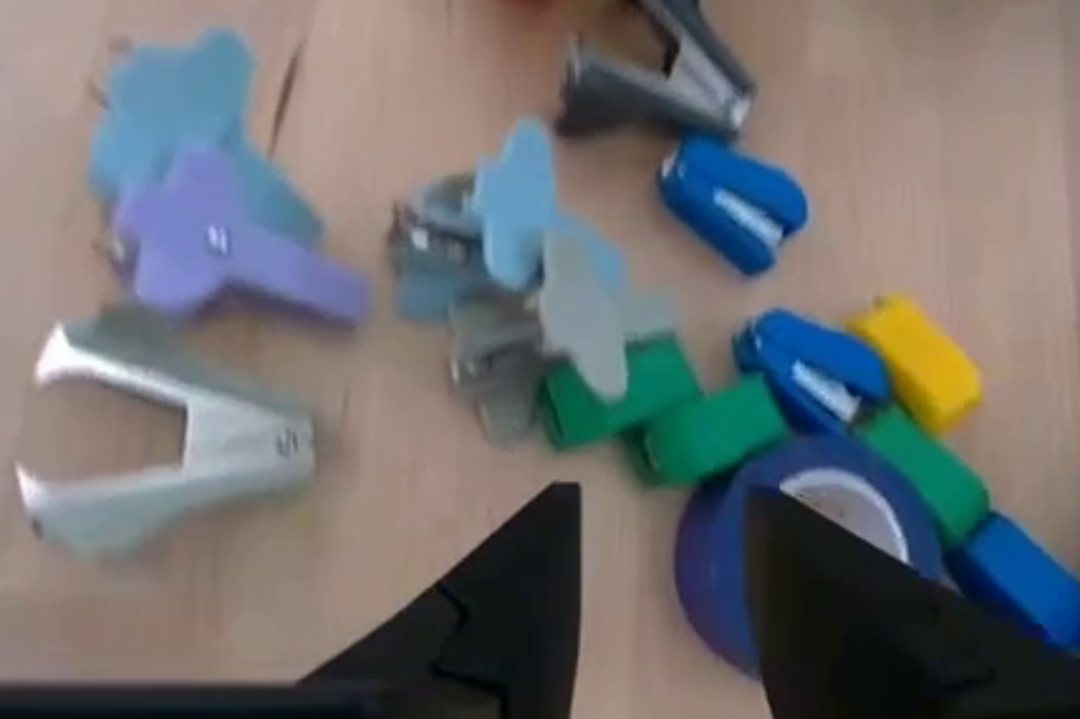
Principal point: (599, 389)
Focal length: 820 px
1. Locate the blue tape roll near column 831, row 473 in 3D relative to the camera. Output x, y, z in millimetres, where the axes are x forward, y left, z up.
(197, -57, -21)
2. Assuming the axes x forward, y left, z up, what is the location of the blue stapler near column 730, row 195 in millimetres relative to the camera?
(215, -35, 50)
